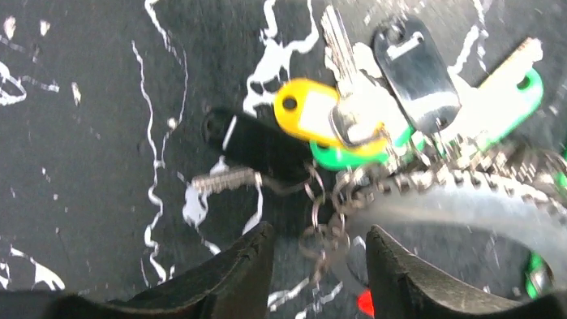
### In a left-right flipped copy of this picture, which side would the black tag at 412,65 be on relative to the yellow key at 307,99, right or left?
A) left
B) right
A

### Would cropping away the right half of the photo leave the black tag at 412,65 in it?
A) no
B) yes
A

